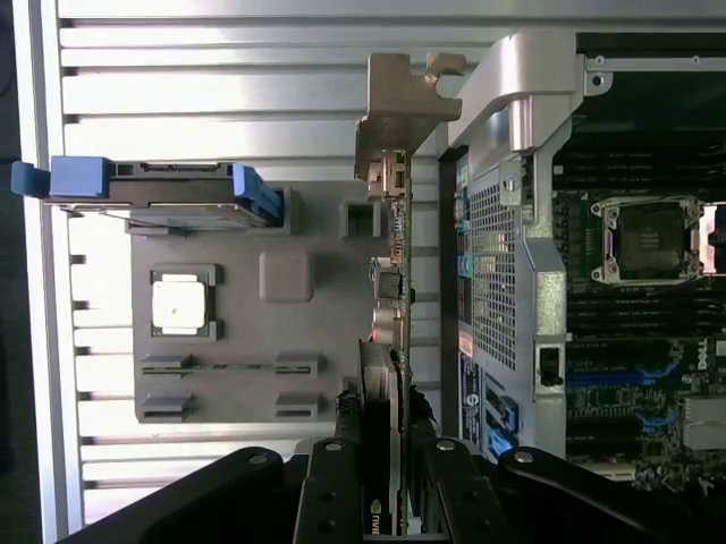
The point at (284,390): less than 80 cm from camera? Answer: Yes.
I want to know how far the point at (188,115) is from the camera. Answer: About 38.3 cm.
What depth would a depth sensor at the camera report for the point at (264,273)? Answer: About 24.4 cm.
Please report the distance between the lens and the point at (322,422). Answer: About 39.0 cm.
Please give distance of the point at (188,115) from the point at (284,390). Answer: About 25.2 cm.
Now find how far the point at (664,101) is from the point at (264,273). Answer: About 27.3 cm.
